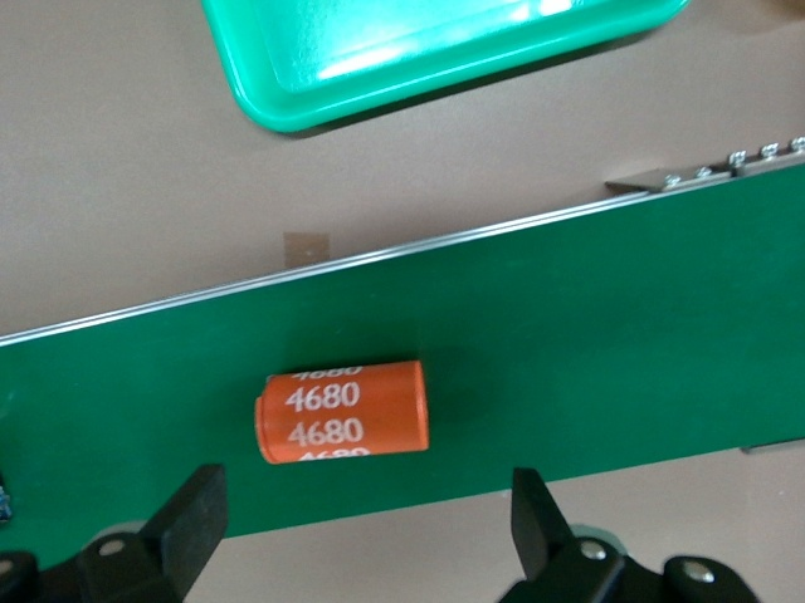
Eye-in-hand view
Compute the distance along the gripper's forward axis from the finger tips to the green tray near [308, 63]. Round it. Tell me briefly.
That'd be 14 centimetres.

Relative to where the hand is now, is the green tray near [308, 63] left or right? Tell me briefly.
The answer is left.

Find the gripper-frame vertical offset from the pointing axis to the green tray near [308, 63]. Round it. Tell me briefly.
About 18 centimetres up.

